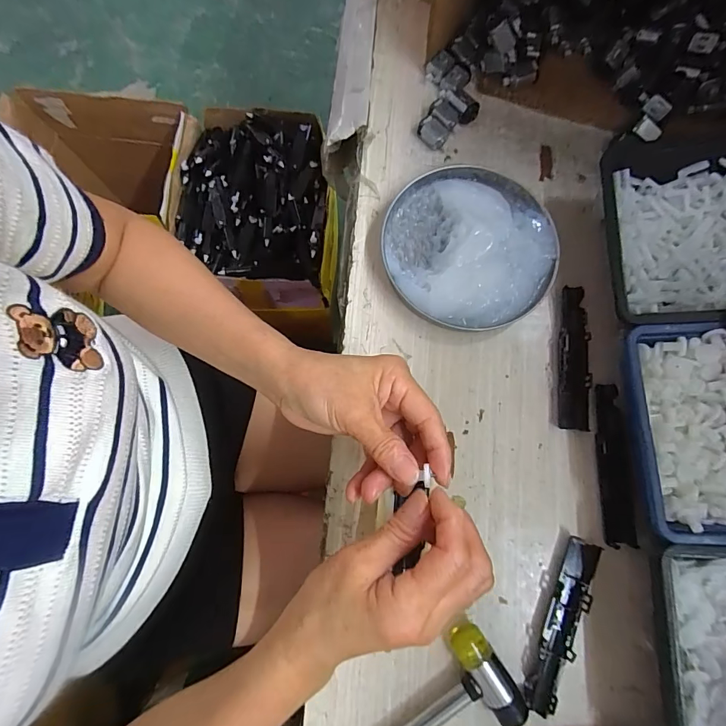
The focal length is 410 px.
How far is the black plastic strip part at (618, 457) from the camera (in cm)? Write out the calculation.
Edges: (603, 384), (618, 549)
Real size ~ 12.8 cm
Size in the image = sqrt((618 - 603)**2 + (549 - 384)**2) = 166 px
Distance from the camera = focal length * real size / size in the image = 410 * 12.8 / 166 = 31.6 cm
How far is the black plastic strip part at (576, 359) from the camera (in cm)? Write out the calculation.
Edges: (576, 287), (572, 429)
Real size ~ 11.7 cm
Size in the image = sqrt((576 - 572)**2 + (429 - 287)**2) = 142 px
Distance from the camera = focal length * real size / size in the image = 410 * 11.7 / 142 = 33.8 cm
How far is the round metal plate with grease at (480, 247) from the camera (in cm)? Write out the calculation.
Edges: (380, 247), (559, 247)
Real size ~ 15.2 cm
Size in the image = 559 - 380 = 179 px
Distance from the camera = focal length * real size / size in the image = 410 * 15.2 / 179 = 34.8 cm
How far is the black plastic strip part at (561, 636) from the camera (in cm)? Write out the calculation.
Edges: (584, 541), (532, 712)
Real size ~ 12.9 cm
Size in the image = sqrt((584 - 532)**2 + (712 - 541)**2) = 179 px
Distance from the camera = focal length * real size / size in the image = 410 * 12.9 / 179 = 29.5 cm
